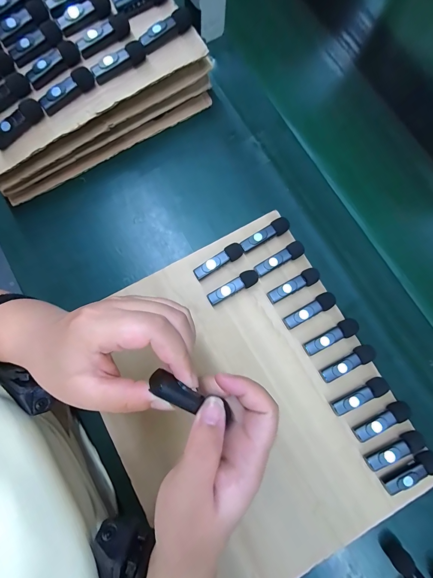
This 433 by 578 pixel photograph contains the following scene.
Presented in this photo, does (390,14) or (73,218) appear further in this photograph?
(390,14)

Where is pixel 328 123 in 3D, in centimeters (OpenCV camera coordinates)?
(28.5, -42.1, 69.5)

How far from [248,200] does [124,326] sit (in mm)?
258

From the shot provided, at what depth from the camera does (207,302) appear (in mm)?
326

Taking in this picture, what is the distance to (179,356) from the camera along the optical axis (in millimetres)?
159

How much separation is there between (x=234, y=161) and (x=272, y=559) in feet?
1.50

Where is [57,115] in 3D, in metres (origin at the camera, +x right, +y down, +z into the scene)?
(-0.180, -0.196, 0.308)

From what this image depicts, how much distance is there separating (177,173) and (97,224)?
0.12 m

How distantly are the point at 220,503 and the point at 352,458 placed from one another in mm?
209

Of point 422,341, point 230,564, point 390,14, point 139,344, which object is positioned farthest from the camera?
point 390,14

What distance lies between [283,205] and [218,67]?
0.22 metres

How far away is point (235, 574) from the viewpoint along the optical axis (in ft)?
0.92

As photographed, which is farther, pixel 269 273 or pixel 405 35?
pixel 405 35

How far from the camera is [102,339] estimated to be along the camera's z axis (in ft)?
0.50

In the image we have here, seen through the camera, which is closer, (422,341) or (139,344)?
(139,344)

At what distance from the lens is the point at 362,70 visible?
61.7 cm

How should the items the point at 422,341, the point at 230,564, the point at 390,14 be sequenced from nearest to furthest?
the point at 230,564 → the point at 422,341 → the point at 390,14

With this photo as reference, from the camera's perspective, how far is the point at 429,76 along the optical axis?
1.885ft

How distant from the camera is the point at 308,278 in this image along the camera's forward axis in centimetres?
32.0

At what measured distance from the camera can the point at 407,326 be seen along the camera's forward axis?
13.15 inches

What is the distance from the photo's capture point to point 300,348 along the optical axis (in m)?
0.31

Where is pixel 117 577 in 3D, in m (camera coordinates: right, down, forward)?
(-0.073, 0.211, 0.200)

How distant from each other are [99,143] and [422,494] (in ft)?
1.78
